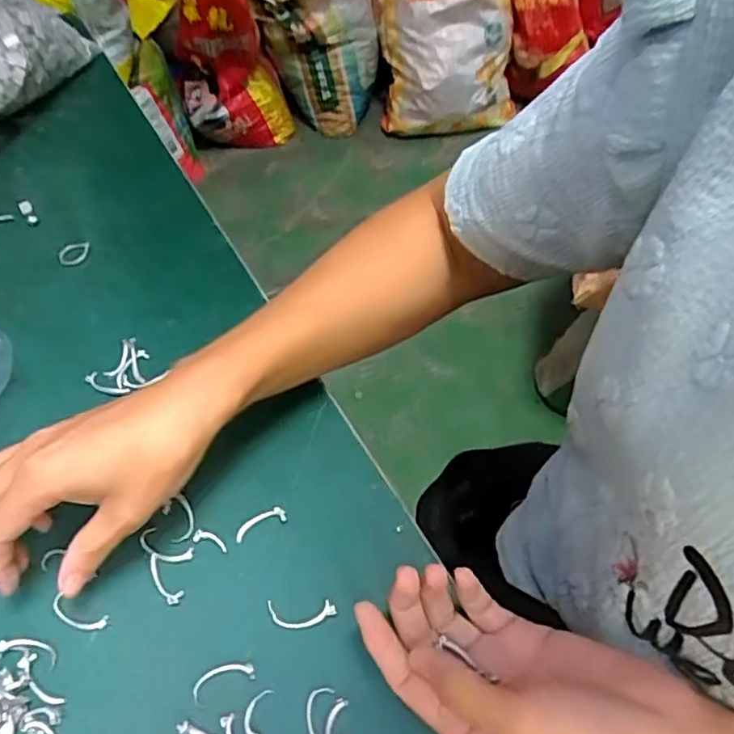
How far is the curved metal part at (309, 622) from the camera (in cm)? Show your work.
Opposite edges: (269, 614), (337, 614)
Actual span: about 3.5 cm
Apparent span = 337 - 269 = 68 px
Focal length: about 630 px
Depth = focal length * actual span / apparent span = 630 * 3.5 / 68 = 32.4 cm
